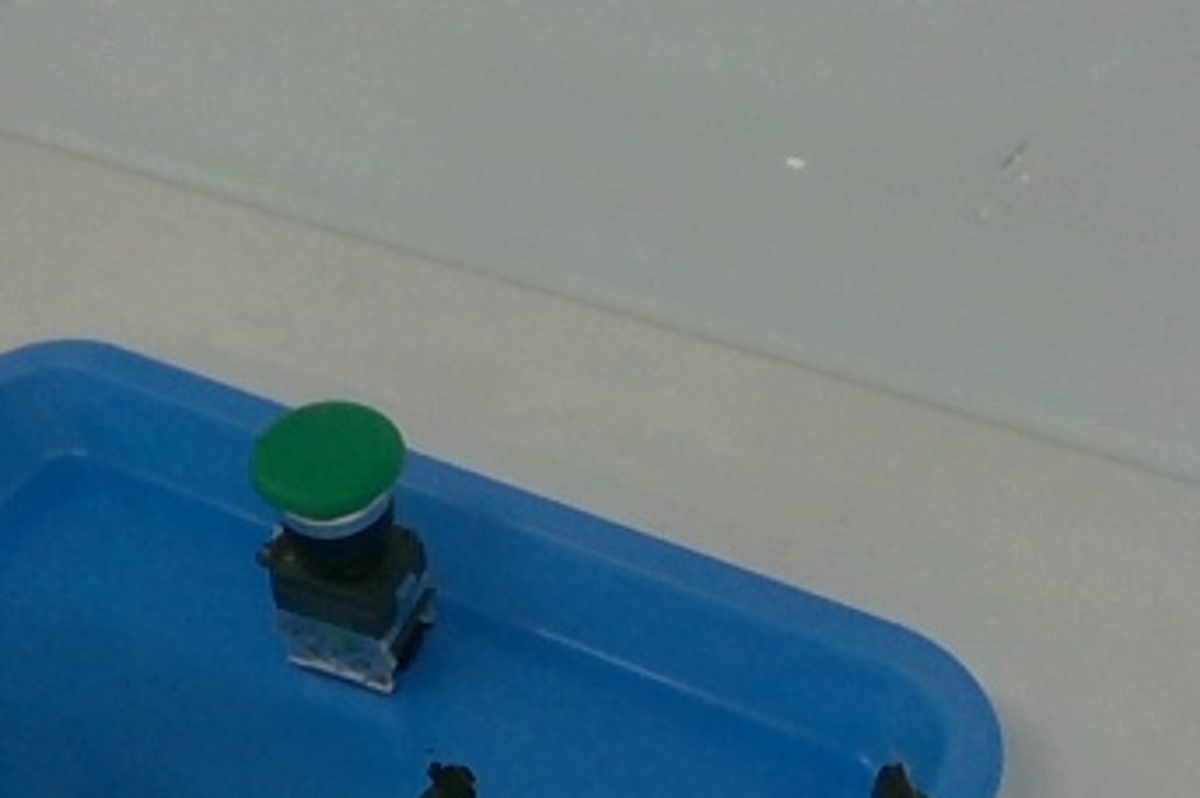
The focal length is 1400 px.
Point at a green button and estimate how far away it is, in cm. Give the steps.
Pixel: (334, 456)
Opposite edges: (253, 462), (400, 462)
Size in the image = 400 - 253 = 147 px
True size ≈ 3.6 cm
Distance = focal length · true size / size in the image = 1400 · 3.6 / 147 = 34.3 cm
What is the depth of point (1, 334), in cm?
50.7
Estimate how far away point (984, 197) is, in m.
0.45
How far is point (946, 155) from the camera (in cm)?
44.7
